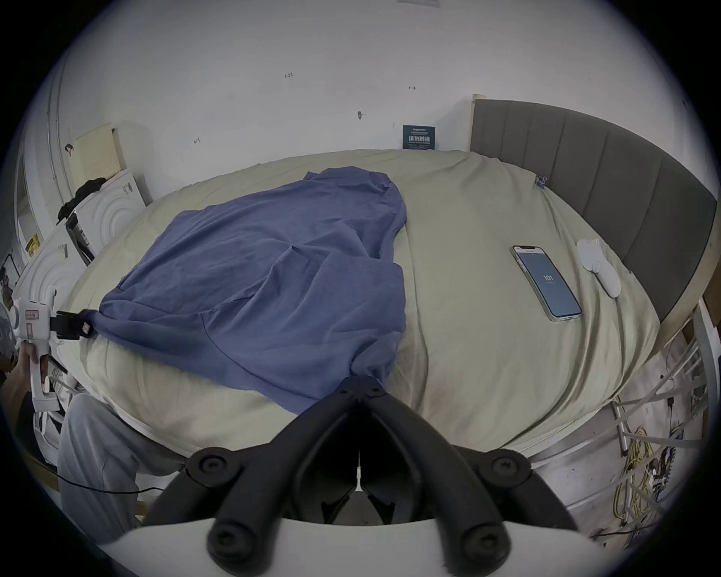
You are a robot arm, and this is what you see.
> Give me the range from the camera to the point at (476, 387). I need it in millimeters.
roughly 157 millimeters
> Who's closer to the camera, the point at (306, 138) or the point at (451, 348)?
the point at (451, 348)
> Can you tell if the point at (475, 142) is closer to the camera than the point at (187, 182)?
yes
